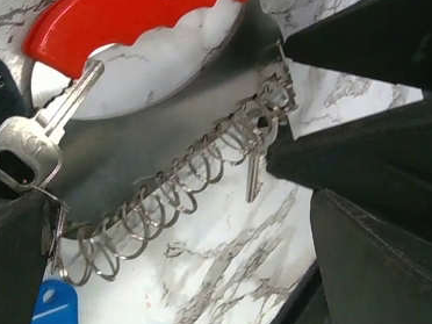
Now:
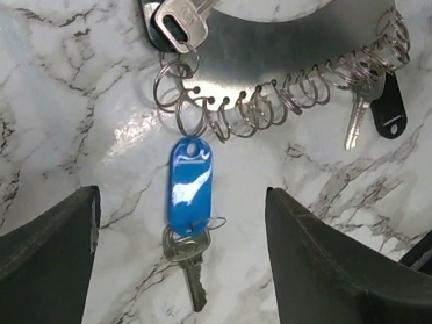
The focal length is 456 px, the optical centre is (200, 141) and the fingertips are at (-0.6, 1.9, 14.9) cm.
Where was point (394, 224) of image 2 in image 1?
[273, 282]
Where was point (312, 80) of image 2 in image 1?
[204, 154]
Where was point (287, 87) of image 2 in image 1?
[175, 174]
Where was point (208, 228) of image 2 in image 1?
out of view
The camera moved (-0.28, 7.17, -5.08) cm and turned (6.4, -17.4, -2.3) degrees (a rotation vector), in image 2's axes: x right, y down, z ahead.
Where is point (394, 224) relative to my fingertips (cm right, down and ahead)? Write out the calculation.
Same point in image 1: (273, 282)
Lens distortion: small
With the camera's turn undone = (273, 282) rotated by (-6.4, 17.4, 2.3) degrees = (427, 365)
Parallax in y = 365 - 224 = 141 px
Pixels from centre = 365 - 141 = 224 px
Depth = (focal length * move down - pixels from centre * move ahead) / parallax = (456 * 7.17 - 224 * (-5.08)) / 141 = (3269.52 - (-1137.92)) / 141 = 4407.44 / 141 = 31.3 cm
Right of the camera = (x - centre x) * depth / focal length = (394 - 200) * 31.3 / 456 = 13.3 cm
Down from the camera = (y - centre y) * depth / focal length = (224 - 141) * 31.3 / 456 = 5.7 cm
From the fingertips = (right, down, depth) - fingertips = (13.3, 5.7, 31.3) - (-0.6, 1.9, 14.9) = (13.9, 3.8, 16.4) cm
Is that point where the fingertips would close? no
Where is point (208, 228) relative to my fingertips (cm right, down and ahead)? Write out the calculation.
Same point in image 1: out of view, so can't triangulate
Depth by eye ≈ 23.2 cm
Right of the camera = (x - centre x) * depth / focal length = (208 - 200) * 23.2 / 456 = 0.4 cm
Down from the camera = (y - centre y) * depth / focal length = (228 - 141) * 23.2 / 456 = 4.4 cm
From the fingertips = (right, down, depth) - fingertips = (0.4, 4.4, 23.2) - (-0.6, 1.9, 14.9) = (1.0, 2.5, 8.3) cm
Is that point where the fingertips would close? no
